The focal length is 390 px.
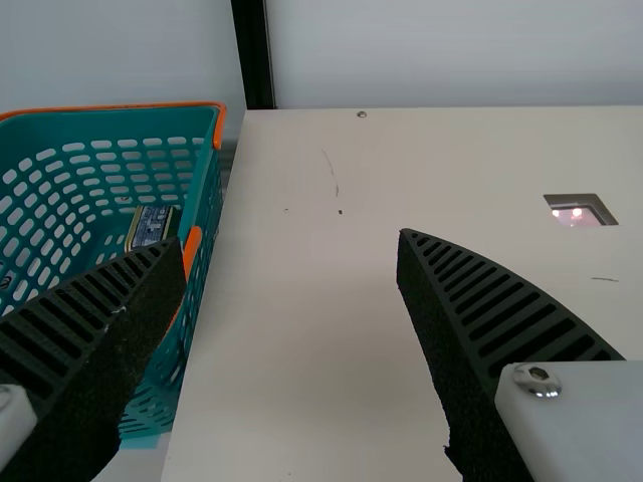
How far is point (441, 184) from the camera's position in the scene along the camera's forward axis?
18.95 inches

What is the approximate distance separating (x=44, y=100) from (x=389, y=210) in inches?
23.71

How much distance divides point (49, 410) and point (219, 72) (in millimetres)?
629

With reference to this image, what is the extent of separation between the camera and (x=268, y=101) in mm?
625

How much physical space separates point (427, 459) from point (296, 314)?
0.508 feet

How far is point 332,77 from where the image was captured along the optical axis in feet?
2.083

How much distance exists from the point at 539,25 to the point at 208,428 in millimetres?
676

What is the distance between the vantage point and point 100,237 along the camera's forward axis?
0.607m

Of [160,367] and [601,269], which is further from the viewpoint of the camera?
[601,269]

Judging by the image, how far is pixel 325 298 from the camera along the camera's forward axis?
0.370 meters

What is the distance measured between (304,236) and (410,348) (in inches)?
6.34

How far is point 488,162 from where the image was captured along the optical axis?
0.511 metres

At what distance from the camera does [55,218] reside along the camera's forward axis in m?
0.538

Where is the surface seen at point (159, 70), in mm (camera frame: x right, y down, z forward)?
(-255, -258, 612)

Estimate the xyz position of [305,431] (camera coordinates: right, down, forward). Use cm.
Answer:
(-1.2, 14.7, 29.1)

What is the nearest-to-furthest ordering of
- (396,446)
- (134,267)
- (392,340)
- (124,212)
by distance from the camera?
(134,267) < (396,446) < (392,340) < (124,212)

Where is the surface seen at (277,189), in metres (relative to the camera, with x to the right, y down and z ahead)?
(-0.053, -0.055, 0.478)

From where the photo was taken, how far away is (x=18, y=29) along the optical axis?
566mm

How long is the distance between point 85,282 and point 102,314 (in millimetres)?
14

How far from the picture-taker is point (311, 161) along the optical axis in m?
0.515

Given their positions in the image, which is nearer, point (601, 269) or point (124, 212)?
point (601, 269)

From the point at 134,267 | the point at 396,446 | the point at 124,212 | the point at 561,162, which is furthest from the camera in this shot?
the point at 124,212

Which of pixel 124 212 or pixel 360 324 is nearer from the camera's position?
pixel 360 324
